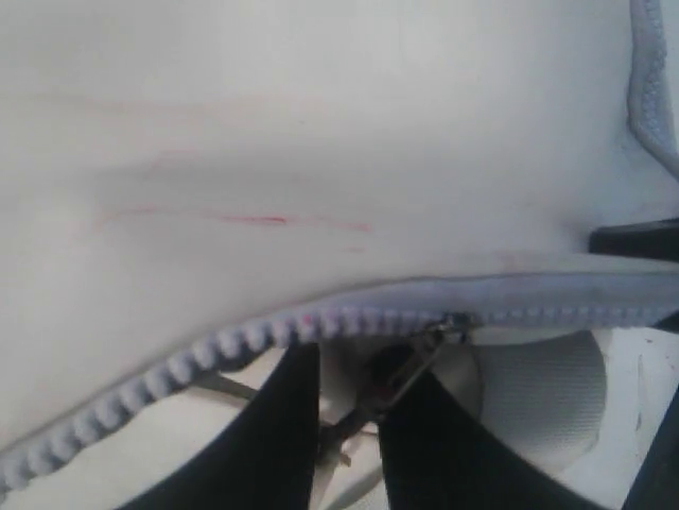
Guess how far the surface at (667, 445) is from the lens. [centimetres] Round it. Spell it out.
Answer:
Thirty-eight centimetres
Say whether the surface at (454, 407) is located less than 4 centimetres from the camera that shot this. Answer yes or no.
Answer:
No
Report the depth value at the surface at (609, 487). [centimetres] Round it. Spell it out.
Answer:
Thirty-five centimetres
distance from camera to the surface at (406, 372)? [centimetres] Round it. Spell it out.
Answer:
Ten centimetres
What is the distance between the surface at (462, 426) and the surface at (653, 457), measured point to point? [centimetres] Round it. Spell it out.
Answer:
Thirty-seven centimetres
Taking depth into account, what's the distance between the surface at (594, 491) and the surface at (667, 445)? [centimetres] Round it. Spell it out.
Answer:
Eight centimetres
